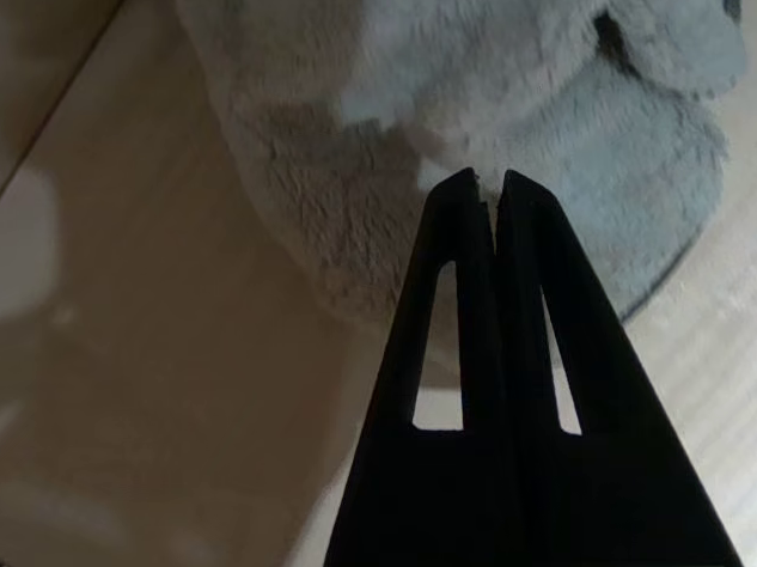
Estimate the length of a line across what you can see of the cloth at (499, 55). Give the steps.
Actual span ≈ 11.7 cm
Endpoints: (197, 55), (744, 55)
Span in the image = 744 - 197 = 547 px
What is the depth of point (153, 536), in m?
0.218
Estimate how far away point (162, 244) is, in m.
0.211
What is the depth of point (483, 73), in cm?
14.5
